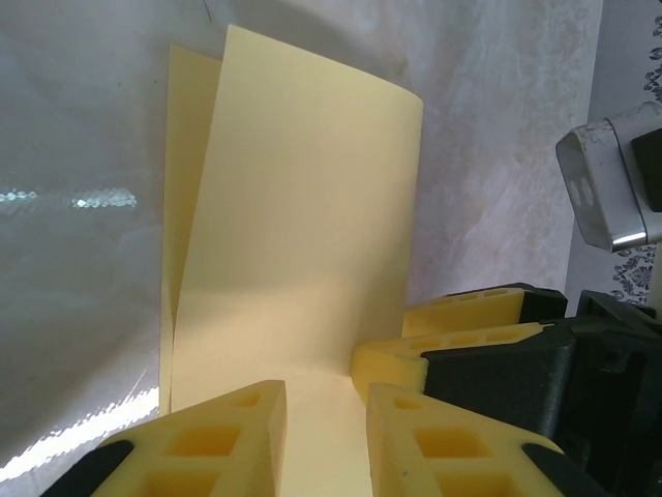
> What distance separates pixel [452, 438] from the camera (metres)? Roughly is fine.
0.07 m
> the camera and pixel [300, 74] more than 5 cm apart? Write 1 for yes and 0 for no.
1
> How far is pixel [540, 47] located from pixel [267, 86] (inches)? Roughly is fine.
11 in
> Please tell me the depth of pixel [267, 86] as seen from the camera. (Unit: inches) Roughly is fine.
5 in
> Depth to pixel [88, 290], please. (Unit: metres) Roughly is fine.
0.09 m
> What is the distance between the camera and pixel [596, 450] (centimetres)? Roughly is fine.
10 cm
